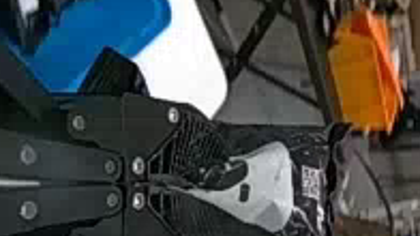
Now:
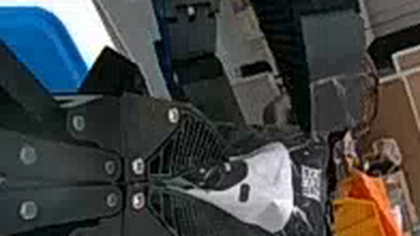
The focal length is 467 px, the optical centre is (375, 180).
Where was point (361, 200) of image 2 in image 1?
[361, 38]
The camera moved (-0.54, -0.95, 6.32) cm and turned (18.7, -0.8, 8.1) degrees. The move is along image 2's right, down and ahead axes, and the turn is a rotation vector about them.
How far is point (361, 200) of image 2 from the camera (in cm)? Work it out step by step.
Same point in image 1: (361, 38)
Lens distortion: small
With the camera's turn undone = (361, 38) rotated by (-18.7, 0.8, -8.1) degrees = (360, 197)
Parallax in y = 197 - 200 = -3 px, too small to triangulate
Depth by eye ~ 135.3 cm
